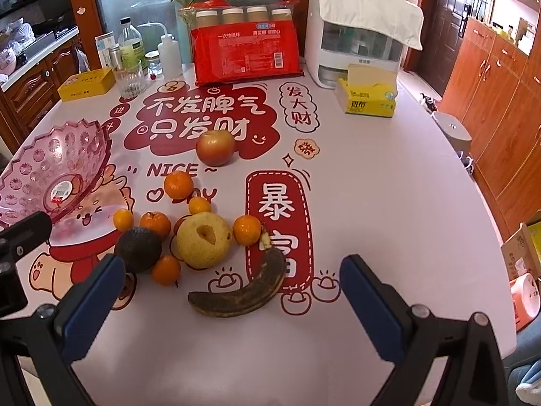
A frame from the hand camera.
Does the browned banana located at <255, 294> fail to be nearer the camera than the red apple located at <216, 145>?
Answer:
No.
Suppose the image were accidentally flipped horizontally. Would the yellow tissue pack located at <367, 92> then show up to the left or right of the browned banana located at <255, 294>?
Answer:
Left.
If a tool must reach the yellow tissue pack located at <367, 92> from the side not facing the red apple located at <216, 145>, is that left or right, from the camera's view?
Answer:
Right.
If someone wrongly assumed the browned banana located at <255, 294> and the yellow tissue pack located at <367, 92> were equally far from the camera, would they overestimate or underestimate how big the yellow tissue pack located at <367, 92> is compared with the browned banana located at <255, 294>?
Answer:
Underestimate.
